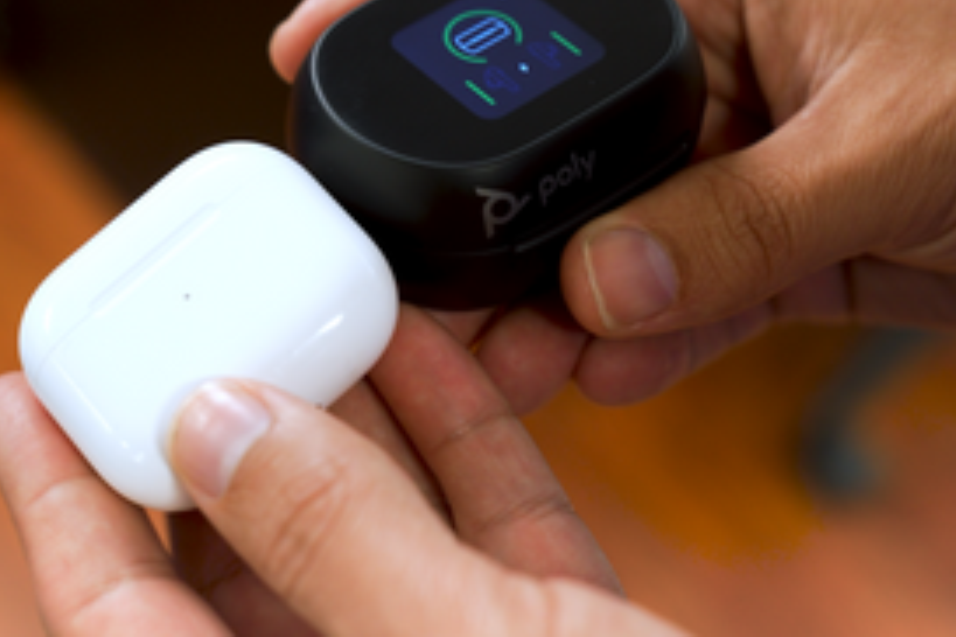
How far does the camera sit from the airpods case at x=204, y=309 (centimeters)? Tell me briefly. -> Roughly 25.7cm.
Please determine how far apart the airpods case at x=204, y=309 and the touchscreen display at x=499, y=47 are. Report lengths in centimeters. Answer in a sentence. -> They're about 6.5cm apart.
Give the depth of the touchscreen display relative to the camera. Report lengths in centimeters. Tell me briefly. -> Approximately 28.5cm.
Give me the range from the camera to the black charging case at x=499, y=110. Report lengths in centimeters. Tell me briefly. -> Depth: 27.7cm.
What's the straight distance from the surface at x=215, y=411 over to the black charging case at x=499, y=110 (centimeters)? Tell me briefly. -> Close to 6.9cm.
Tell me how far into the scene the surface at x=499, y=127 sits, measured from the camera. Report lengths in centimeters. Tell me briefly. -> Roughly 27.4cm.
Which of the two, the surface at x=691, y=292 or the surface at x=215, y=411, is further from the camera? Answer in a sentence. -> I'd go with the surface at x=691, y=292.
